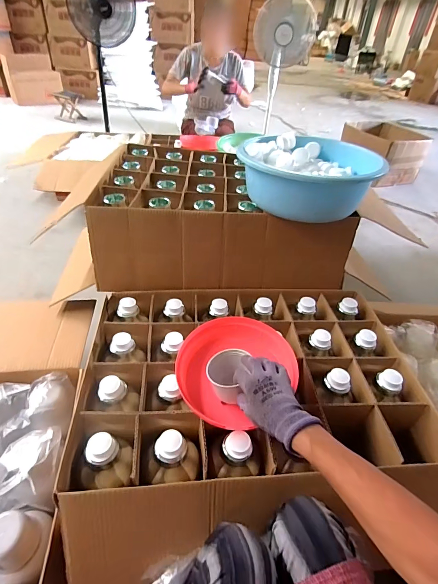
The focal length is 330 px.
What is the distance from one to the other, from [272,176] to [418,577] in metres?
0.680

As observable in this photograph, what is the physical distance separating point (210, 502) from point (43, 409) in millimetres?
469

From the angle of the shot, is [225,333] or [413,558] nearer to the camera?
[413,558]

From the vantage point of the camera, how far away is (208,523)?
0.529 m

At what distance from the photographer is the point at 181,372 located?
0.624 metres

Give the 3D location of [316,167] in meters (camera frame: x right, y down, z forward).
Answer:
(0.255, -0.324, 0.852)

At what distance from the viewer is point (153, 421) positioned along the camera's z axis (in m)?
0.599

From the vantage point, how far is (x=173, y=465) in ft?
1.806

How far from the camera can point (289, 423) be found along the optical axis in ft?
1.438

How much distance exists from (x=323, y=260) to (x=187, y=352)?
0.463 meters

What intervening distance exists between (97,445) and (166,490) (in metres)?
0.134

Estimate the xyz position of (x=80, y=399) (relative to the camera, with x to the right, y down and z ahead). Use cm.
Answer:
(-26.4, 20.6, 62.1)

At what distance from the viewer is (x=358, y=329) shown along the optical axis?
0.827 m

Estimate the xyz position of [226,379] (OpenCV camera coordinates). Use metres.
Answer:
(0.014, 0.166, 0.613)

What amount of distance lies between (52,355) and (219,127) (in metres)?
1.990

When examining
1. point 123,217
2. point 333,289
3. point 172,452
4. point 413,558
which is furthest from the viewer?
point 333,289

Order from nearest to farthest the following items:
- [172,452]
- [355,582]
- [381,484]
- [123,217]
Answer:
[381,484]
[355,582]
[172,452]
[123,217]

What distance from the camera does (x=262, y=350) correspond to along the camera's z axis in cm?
66.8

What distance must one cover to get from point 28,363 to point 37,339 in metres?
0.076

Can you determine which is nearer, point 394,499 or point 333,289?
point 394,499

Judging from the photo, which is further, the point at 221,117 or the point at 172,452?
the point at 221,117

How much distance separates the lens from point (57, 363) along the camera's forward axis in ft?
2.761

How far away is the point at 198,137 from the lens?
184.6cm
